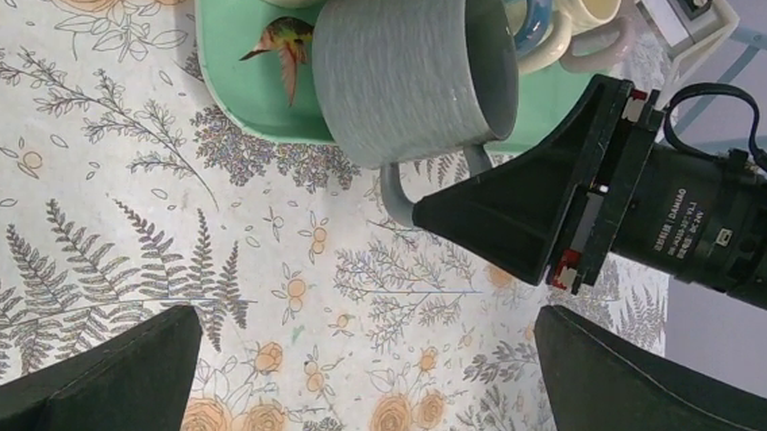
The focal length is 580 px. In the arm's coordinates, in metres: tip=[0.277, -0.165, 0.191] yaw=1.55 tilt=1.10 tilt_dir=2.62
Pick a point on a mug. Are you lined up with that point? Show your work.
Mug: pixel (413, 52)
Where the gripper would land if lowered straight down: (116, 281)
Error right in the image ≈ 0.102 m
Error up in the image ≈ 0.111 m
Image right, in the arm's axes = (cos(yaw), sin(yaw)) = (cos(1.55), sin(1.55)) = (0.021, 1.000)
Image up, in the arm's axes = (-sin(yaw), cos(yaw)) = (-1.000, 0.021)
Move = error right · image right + error up · image up = 0.102 · (0.021, 1.000) + 0.111 · (-1.000, 0.021) = (-0.109, 0.104) m
Goal = tip + move = (0.277, -0.165) + (-0.109, 0.104) = (0.168, -0.061) m
Distance to move = √((-0.109)² + 0.104²) = 0.151 m
Lined up (within 0.02 m)? 0.151 ≥ 0.02, so no
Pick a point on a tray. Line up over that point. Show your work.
Tray: pixel (231, 14)
Where the gripper would land if lowered straight down: (116, 281)
Error right in the image ≈ 0.056 m
Error up in the image ≈ 0.144 m
Image right, in the arm's axes = (cos(yaw), sin(yaw)) = (cos(1.55), sin(1.55)) = (0.021, 1.000)
Image up, in the arm's axes = (-sin(yaw), cos(yaw)) = (-1.000, 0.021)
Move = error right · image right + error up · image up = 0.056 · (0.021, 1.000) + 0.144 · (-1.000, 0.021) = (-0.143, 0.059) m
Goal = tip + move = (0.277, -0.165) + (-0.143, 0.059) = (0.134, -0.106) m
Distance to move = √((-0.143)² + 0.059²) = 0.155 m
Lined up before moving (within 0.02 m)? 0.155 ≥ 0.02, so no
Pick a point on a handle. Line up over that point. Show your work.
Handle: pixel (601, 61)
Where the gripper would land if lowered straight down: (116, 281)
Error right in the image ≈ 0.372 m
Error up in the image ≈ 0.178 m
Image right, in the arm's axes = (cos(yaw), sin(yaw)) = (cos(1.55), sin(1.55)) = (0.021, 1.000)
Image up, in the arm's axes = (-sin(yaw), cos(yaw)) = (-1.000, 0.021)
Move = error right · image right + error up · image up = 0.372 · (0.021, 1.000) + 0.178 · (-1.000, 0.021) = (-0.170, 0.376) m
Goal = tip + move = (0.277, -0.165) + (-0.170, 0.376) = (0.107, 0.211) m
Distance to move = √((-0.170)² + 0.376²) = 0.413 m
Lined up before moving (within 0.02 m)? 0.413 ≥ 0.02, so no
